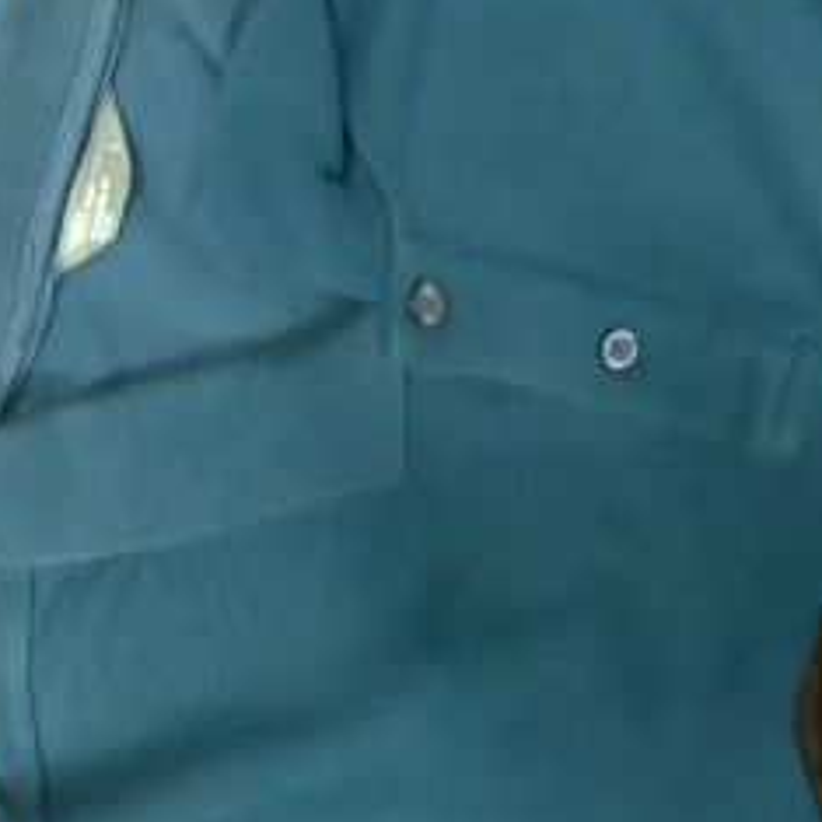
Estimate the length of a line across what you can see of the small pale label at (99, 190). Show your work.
Actual size ≈ 3.9 cm
Endpoints: (82, 262), (118, 119)
Size in pixels = √((118 − 82)² + (262 − 119)²) = 147 px
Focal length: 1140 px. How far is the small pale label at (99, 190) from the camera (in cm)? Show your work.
Depth = focal length × actual size ÷ size in pixels = 1140 × 3.9 ÷ 147 = 30.2 cm
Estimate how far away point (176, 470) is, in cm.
30.7
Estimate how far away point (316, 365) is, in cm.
30.6
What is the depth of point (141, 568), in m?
0.317
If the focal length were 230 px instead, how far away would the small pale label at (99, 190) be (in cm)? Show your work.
Depth = focal length × actual size ÷ size in pixels = 230 × 3.9 ÷ 147 = 6.1 cm
